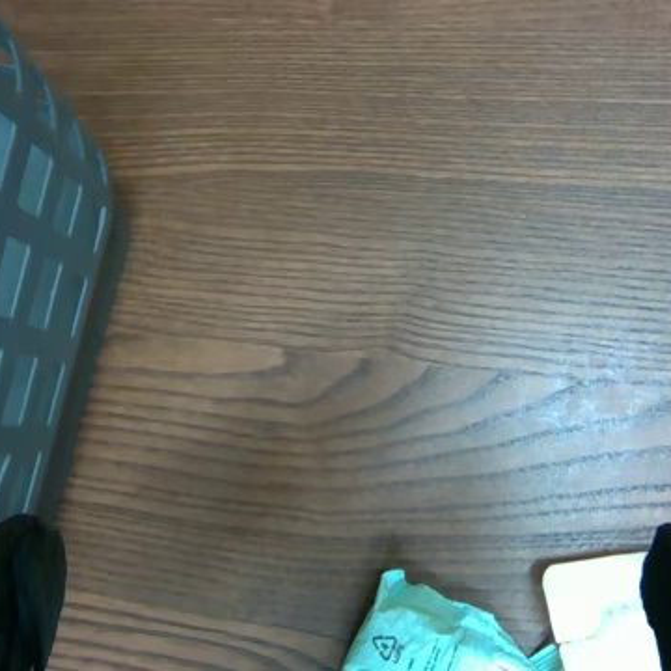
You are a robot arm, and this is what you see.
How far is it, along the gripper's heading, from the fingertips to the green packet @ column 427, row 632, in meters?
0.088 m
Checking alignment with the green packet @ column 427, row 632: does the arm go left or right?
right
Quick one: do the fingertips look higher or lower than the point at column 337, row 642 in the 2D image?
higher
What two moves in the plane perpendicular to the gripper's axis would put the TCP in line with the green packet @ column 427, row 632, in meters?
0.031 m right / 0.133 m down
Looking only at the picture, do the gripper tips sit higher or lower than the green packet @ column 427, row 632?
higher
